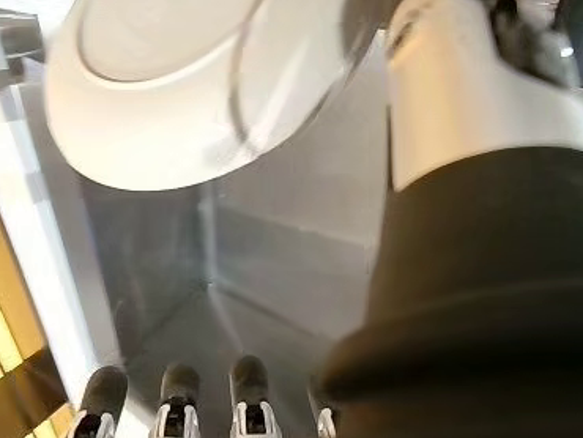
**What's the z-distance of pixel (0, 48) from the camera?**
34.6 cm

**What's the z-distance of pixel (308, 325) from the camera?**
62.9 cm

**What's the z-distance of pixel (216, 148) from the camera?**
20.1 cm

**What's the z-distance of pixel (323, 68) from the camera?**
20.4 cm

**What's the z-distance of pixel (248, 241) from the camera?**
61.0 cm

**What's the z-distance of pixel (125, 345) from the camera?**
54.1 cm

**From pixel (248, 241), how far is pixel (323, 68)?**
42.1 cm

**Compute the depth of pixel (101, 262) in camera coordinates.**
46.5 cm

